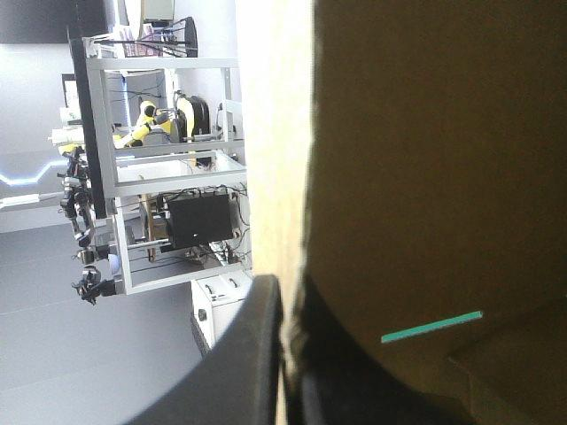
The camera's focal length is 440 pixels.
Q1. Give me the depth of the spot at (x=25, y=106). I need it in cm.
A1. about 375.1cm

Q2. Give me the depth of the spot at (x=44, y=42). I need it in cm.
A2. about 370.4cm

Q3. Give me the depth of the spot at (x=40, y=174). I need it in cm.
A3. about 386.9cm

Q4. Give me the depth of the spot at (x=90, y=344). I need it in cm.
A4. about 249.3cm

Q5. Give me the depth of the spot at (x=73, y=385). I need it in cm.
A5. about 221.4cm

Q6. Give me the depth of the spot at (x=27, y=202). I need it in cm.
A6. about 372.8cm

